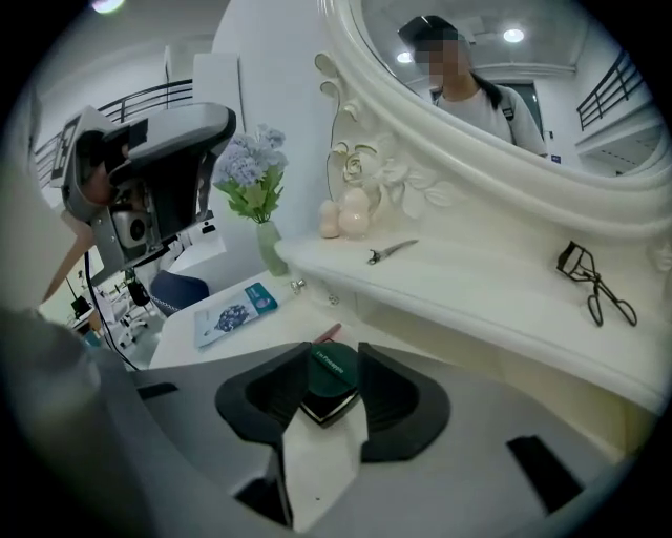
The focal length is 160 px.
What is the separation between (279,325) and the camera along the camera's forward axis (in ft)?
0.696

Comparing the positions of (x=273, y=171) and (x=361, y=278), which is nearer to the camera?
(x=361, y=278)

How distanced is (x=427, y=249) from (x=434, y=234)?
0.036 meters

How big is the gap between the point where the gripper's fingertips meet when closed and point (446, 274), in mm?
106

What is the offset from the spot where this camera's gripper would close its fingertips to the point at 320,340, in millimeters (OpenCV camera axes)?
(-12, 33, 63)

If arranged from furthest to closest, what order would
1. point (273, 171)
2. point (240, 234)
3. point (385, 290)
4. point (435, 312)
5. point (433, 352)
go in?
point (240, 234) > point (273, 171) > point (433, 352) > point (385, 290) > point (435, 312)

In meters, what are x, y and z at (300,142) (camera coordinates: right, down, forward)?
(-0.083, -0.277, 0.299)

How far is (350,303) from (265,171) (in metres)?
0.248

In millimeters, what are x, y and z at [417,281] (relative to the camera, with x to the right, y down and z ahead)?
(62, 12, 114)

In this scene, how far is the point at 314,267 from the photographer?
17.2 cm

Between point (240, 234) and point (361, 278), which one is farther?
point (240, 234)

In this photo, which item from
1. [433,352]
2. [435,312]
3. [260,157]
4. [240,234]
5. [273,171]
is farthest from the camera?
[240,234]

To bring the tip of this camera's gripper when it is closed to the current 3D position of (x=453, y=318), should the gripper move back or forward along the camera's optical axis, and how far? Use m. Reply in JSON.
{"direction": "back", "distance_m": 0.024}

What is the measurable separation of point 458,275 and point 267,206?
12.99 inches

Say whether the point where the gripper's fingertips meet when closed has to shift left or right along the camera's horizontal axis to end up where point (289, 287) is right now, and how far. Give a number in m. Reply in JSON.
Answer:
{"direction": "left", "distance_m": 0.087}

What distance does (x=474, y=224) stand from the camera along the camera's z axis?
13.9 cm

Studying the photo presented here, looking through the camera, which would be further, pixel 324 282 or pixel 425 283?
pixel 324 282

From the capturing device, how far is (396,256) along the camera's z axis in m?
0.155

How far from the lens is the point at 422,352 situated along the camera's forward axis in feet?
0.481

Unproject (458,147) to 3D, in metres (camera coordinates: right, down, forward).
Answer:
(0.117, -0.114, 0.109)

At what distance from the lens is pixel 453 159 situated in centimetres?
11.8

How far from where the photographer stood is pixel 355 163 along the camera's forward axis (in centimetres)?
20.1

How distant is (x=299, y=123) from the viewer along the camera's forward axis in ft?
0.900

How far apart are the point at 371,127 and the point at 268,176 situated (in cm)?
18.3

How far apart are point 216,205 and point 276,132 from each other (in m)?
0.571

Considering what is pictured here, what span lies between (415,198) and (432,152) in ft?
0.195

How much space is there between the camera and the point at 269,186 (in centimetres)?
26.2
